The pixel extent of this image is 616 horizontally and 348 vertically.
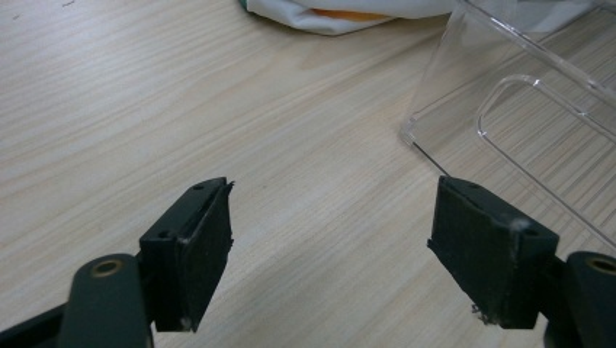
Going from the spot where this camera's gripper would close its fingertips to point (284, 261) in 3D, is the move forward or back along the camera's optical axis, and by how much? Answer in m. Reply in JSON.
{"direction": "forward", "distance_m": 0.027}

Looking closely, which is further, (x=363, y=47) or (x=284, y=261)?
(x=363, y=47)

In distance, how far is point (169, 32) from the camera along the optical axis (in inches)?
8.51

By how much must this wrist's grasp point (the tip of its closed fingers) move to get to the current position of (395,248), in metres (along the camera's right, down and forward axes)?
(0.032, 0.028, 0.034)

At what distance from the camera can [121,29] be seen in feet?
0.702

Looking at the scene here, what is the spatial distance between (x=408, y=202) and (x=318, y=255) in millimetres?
55

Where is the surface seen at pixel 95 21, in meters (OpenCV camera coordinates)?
(-0.147, -0.106, 0.216)

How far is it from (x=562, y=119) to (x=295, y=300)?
19.9 centimetres

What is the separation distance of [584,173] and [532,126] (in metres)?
0.038

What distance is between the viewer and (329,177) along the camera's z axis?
0.165 metres

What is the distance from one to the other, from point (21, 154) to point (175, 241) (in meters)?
0.154

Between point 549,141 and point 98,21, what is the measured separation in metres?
0.305

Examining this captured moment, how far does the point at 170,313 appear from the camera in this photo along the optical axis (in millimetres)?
67

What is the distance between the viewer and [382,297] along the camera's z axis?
136 millimetres

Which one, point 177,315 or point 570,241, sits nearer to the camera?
point 177,315

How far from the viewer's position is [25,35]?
0.666ft

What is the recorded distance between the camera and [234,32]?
8.71 inches

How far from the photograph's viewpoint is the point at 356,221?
0.504 feet

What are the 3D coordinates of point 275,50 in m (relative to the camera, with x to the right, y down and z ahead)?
(-0.022, -0.085, 0.215)

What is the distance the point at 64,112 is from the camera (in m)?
0.174

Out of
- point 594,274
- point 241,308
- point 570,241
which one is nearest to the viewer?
point 594,274

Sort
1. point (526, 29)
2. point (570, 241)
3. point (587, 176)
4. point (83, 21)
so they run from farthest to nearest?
point (526, 29) > point (83, 21) > point (587, 176) > point (570, 241)

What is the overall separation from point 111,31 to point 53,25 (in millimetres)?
38

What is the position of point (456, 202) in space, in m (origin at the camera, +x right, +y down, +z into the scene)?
(0.040, 0.008, 0.084)

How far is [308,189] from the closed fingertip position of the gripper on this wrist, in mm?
48

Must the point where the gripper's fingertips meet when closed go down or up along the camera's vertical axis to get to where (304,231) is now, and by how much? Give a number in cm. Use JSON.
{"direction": "down", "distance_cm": 2.0}

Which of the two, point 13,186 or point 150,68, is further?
point 150,68
